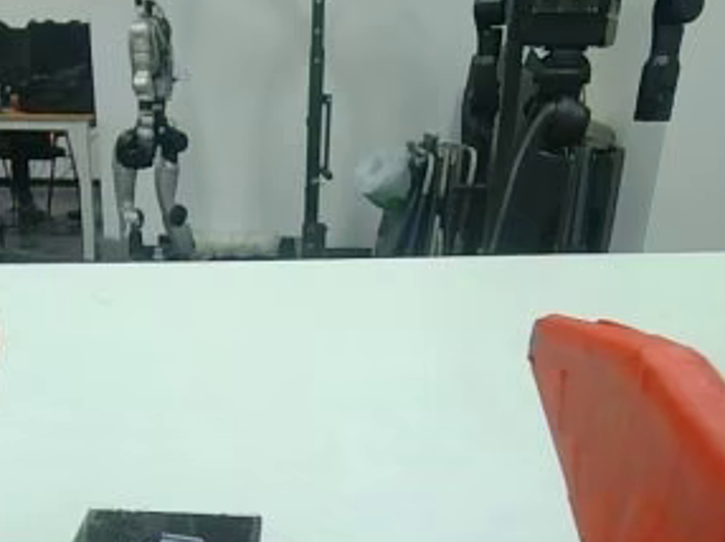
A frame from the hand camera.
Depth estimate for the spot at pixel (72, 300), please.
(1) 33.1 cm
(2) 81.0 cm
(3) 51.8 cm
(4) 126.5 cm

(3) 51.8 cm

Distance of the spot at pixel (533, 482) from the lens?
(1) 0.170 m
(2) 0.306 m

(2) 0.306 m

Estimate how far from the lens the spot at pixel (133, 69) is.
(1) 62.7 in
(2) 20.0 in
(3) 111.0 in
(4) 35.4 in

(3) 111.0 in

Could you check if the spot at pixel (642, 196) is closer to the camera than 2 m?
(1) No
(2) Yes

(1) No

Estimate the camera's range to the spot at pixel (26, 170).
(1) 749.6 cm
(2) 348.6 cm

(2) 348.6 cm

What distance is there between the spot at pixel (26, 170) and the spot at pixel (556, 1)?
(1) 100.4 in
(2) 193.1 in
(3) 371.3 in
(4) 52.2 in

(1) 100.4 in

